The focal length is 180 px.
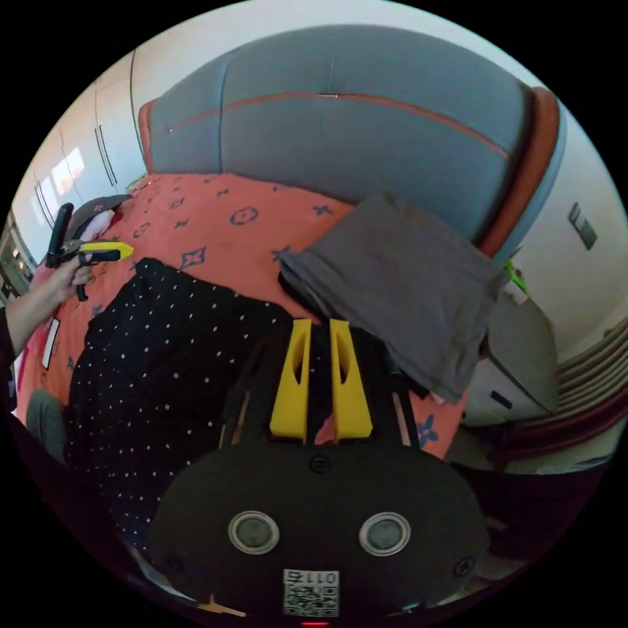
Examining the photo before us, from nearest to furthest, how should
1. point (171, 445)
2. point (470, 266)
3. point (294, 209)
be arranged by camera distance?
point (171, 445)
point (470, 266)
point (294, 209)

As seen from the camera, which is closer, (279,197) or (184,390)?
(184,390)

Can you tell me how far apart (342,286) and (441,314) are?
148mm

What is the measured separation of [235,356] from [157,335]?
15.7 cm

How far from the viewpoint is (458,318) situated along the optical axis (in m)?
0.221

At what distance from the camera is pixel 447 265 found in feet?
0.807

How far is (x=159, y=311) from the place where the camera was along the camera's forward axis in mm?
266

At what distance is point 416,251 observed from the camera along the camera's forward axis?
0.256 meters

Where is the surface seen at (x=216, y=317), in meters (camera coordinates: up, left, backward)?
(0.003, 0.149, -0.265)

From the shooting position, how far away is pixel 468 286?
234 mm

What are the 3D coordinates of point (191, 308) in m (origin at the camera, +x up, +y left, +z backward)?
(0.019, 0.202, -0.271)

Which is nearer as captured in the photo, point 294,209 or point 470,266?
point 470,266

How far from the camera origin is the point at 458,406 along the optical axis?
0.216 metres

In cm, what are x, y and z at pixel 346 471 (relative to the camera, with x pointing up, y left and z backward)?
(-4.4, -1.0, -4.2)

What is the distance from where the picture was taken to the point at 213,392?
215mm

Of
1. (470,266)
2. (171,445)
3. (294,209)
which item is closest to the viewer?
(171,445)

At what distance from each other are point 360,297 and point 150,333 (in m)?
0.346

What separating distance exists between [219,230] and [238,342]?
315 mm

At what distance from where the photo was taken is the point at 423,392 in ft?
0.676

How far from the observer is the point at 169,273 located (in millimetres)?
304

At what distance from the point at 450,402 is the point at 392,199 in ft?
1.235

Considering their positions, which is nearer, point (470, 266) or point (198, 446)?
point (198, 446)

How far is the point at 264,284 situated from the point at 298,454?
299 millimetres
